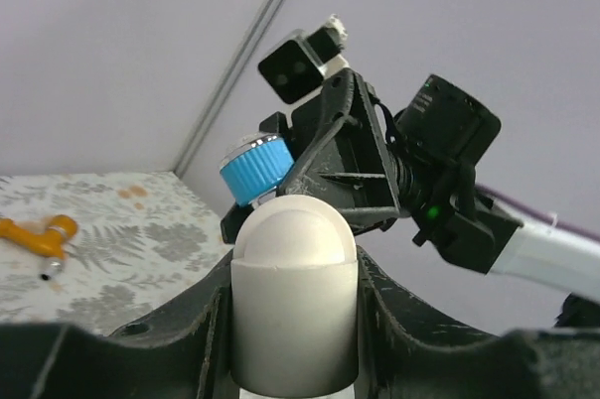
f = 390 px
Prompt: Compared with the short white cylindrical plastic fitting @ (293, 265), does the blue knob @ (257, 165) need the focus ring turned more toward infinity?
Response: yes

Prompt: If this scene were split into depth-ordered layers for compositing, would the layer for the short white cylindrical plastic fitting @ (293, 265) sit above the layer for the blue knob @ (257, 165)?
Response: yes

